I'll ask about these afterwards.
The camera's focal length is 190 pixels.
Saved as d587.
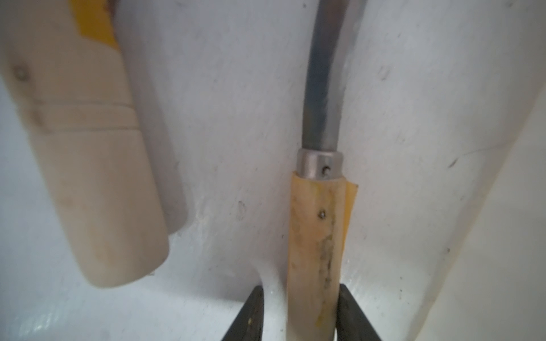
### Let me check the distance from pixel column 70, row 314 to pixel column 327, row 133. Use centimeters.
13.4

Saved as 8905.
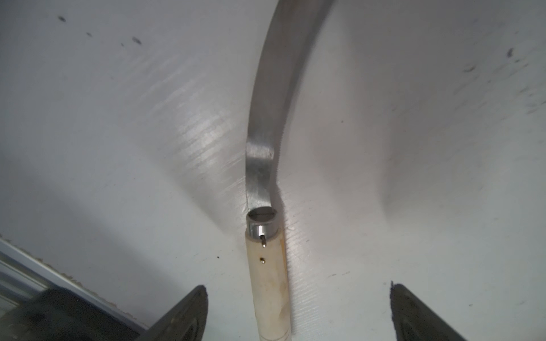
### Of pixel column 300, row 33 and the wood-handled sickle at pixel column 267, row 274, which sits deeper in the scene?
wood-handled sickle at pixel column 267, row 274

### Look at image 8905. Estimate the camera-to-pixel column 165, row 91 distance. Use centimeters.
8.7

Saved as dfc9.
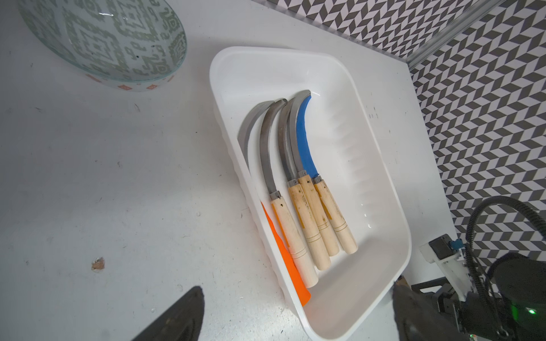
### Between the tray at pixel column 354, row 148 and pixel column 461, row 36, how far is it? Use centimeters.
57.3

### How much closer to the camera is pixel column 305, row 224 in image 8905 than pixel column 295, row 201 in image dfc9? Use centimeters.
18.4

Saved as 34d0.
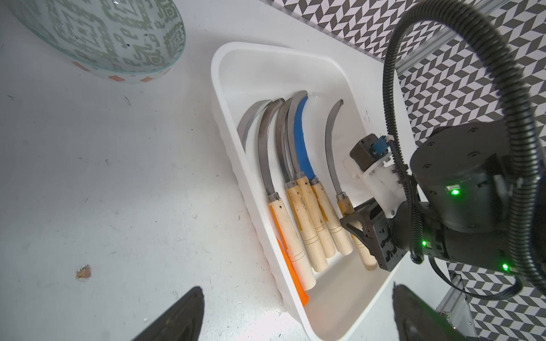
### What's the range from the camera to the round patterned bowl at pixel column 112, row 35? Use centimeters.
20.1

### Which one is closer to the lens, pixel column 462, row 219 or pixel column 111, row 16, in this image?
pixel column 462, row 219

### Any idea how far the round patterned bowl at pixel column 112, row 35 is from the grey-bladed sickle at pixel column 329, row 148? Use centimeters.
33.5

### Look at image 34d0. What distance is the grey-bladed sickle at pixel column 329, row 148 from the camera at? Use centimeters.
38.6

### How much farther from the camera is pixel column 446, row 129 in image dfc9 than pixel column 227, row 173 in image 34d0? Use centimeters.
37.8

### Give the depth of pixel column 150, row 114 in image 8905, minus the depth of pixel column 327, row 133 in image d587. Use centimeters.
2.4

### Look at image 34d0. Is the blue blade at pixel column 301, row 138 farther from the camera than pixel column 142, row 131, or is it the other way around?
blue blade at pixel column 301, row 138

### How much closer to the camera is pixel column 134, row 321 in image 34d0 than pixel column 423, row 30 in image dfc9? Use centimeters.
39.9

